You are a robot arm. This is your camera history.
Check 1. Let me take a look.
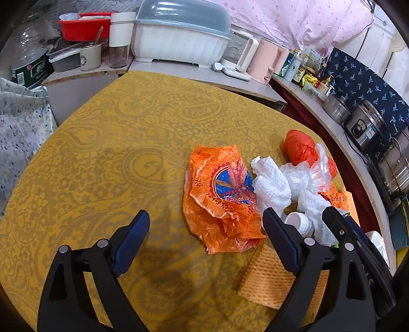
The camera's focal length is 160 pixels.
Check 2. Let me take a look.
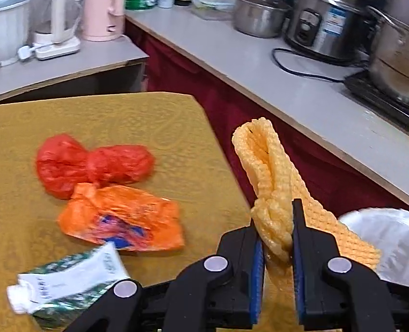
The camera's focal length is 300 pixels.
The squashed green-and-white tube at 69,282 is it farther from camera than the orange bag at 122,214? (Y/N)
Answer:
N
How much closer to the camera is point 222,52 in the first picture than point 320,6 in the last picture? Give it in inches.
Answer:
5.8 in
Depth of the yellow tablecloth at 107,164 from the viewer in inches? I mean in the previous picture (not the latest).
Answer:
about 7.0 in
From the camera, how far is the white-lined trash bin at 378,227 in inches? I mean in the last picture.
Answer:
about 15.4 in
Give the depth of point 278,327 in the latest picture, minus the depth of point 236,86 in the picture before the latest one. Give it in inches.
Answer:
-10.6 in
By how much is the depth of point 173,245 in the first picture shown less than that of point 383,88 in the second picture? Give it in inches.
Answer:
16.6 in
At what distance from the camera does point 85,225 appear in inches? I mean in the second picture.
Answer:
about 13.0 in
